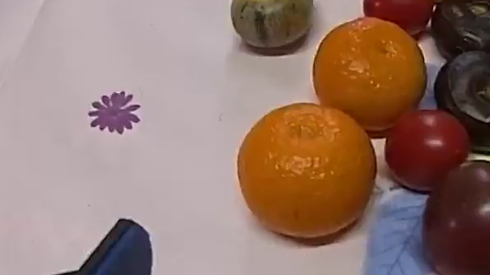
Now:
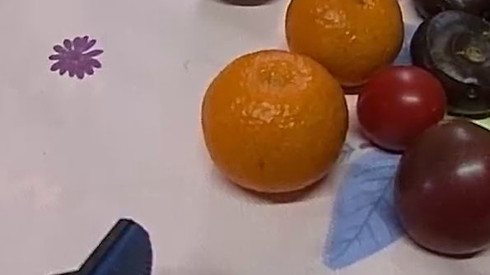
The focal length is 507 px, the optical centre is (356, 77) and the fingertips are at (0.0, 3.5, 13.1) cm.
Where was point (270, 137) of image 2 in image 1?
[302, 188]
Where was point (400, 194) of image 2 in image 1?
[428, 233]
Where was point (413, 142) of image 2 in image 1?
[439, 184]
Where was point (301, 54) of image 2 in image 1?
[329, 106]
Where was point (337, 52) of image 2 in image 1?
[362, 101]
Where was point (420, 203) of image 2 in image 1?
[446, 241]
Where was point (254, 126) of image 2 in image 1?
[286, 178]
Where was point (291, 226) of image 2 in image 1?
[327, 268]
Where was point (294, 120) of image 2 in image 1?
[324, 171]
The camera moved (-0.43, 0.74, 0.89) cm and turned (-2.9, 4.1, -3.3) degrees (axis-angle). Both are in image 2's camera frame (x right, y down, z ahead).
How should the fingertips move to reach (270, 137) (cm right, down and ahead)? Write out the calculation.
Same point in image 1: (302, 188)
Lens distortion: small
Corrected for the turn = (302, 188) rotated by (2.9, -4.1, 3.3) degrees = (260, 158)
Parallax in y = 158 - 137 = 21 px
Pixels from centre = 158 - 77 = 81 px
Depth = (focal length * move down - pixels from centre * move ahead) / parallax = (507 * 0.74 - 81 * 0.89) / 21 = (375.18 - 72.09) / 21 = 303.09 / 21 = 14.4 cm
Right of the camera = (x - centre x) * depth / focal length = (270 - 356) * 14.4 / 507 = -2.4 cm
Down from the camera = (y - centre y) * depth / focal length = (137 - 77) * 14.4 / 507 = 1.7 cm
Offset = (right, down, depth) - fingertips = (-2.4, 1.7, 14.4) - (0.0, 3.5, 13.1) = (-2.4, -1.8, 1.3) cm
Would closing now pinch that exact spot? no
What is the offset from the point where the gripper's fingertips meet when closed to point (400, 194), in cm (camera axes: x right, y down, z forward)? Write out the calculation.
Same point in image 1: (428, 233)
Lens distortion: too large to triangulate
Depth by eye ≈ 14.2 cm
Right of the camera = (x - centre x) * depth / focal length = (400 - 356) * 14.2 / 507 = 1.2 cm
Down from the camera = (y - centre y) * depth / focal length = (194 - 77) * 14.2 / 507 = 3.3 cm
Offset = (right, down, depth) - fingertips = (1.2, 3.3, 14.2) - (0.0, 3.5, 13.1) = (1.2, -0.2, 1.1) cm
Would closing now pinch that exact spot? maybe
